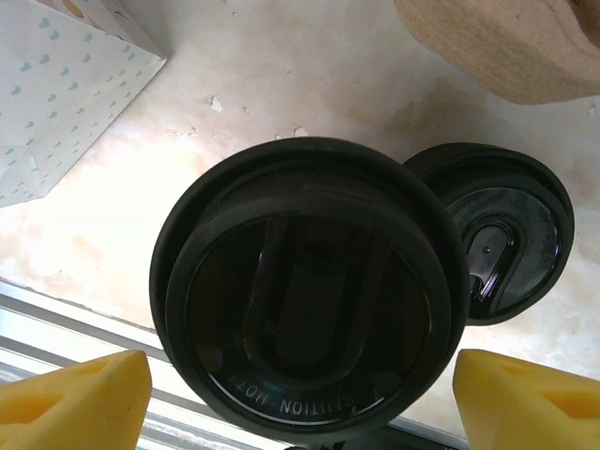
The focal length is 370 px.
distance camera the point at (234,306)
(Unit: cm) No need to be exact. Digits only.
9

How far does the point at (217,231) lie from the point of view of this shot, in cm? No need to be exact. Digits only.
8

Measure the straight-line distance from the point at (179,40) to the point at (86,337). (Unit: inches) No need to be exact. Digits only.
7

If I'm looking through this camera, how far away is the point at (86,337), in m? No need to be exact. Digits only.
0.23

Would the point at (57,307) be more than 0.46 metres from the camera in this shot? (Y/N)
N.

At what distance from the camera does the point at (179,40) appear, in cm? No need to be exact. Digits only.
19

